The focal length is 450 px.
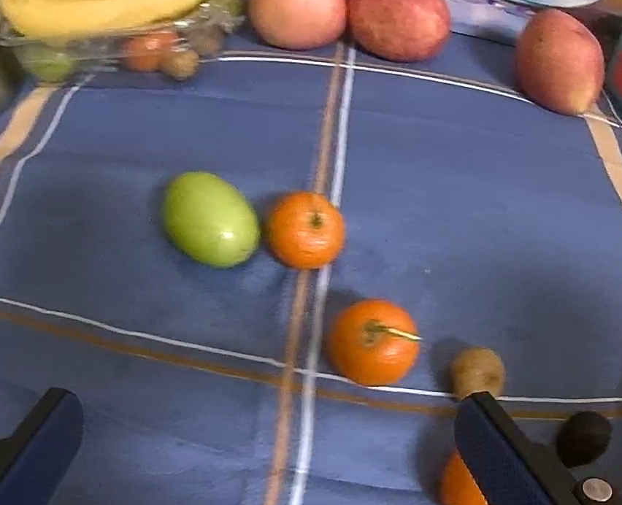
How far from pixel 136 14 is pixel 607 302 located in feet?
1.12

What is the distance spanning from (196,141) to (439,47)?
19.6 centimetres

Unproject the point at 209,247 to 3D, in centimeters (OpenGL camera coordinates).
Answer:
(-4.6, 0.2, -19.9)

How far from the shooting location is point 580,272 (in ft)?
0.73

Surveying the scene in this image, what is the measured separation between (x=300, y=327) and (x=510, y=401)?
106 millimetres

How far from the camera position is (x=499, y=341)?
0.20 metres

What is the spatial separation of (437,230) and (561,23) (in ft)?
0.66

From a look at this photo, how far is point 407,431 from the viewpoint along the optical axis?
0.588 feet

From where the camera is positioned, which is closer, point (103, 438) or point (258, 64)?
point (103, 438)

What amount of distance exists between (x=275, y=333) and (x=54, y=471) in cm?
12.7

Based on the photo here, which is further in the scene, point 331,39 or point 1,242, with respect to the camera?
point 331,39

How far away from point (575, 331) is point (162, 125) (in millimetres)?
274

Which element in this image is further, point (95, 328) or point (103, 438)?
point (95, 328)

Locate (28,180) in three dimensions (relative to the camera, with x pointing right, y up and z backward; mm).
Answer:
(-180, 47, -243)

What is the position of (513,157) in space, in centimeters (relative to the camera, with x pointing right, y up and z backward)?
(13.4, 6.2, -26.8)

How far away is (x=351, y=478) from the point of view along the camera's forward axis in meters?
0.17

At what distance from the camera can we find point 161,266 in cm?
21.5

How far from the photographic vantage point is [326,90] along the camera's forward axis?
0.956 ft

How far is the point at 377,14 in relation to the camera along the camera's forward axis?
0.29 meters

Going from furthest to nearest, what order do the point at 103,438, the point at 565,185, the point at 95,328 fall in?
the point at 565,185 → the point at 95,328 → the point at 103,438

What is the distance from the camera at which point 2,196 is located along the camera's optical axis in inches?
9.30

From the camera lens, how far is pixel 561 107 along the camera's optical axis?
28.9 centimetres

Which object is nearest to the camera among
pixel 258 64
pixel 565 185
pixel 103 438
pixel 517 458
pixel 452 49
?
pixel 517 458
